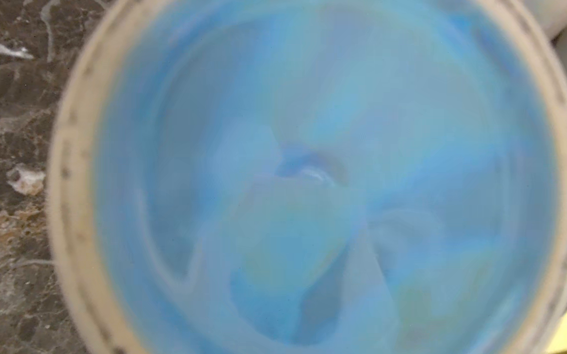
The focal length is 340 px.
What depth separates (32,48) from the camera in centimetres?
18.7

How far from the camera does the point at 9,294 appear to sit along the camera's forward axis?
171mm

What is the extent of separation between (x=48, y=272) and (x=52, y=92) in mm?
80

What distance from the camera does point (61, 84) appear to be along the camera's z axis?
0.602 ft

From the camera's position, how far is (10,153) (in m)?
0.181

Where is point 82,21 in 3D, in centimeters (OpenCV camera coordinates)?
(-9.4, -6.8, 18.7)

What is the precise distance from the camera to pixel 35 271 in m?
0.171

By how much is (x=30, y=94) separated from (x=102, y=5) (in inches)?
2.08

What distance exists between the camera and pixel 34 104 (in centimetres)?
18.3

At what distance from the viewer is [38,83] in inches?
7.26

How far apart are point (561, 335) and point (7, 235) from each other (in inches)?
10.58

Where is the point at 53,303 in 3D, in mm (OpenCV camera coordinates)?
(-106, 56, 169)

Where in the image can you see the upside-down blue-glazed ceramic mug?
(317, 187)

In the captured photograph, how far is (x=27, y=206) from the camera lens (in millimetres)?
176

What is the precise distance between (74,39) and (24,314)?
12.4cm
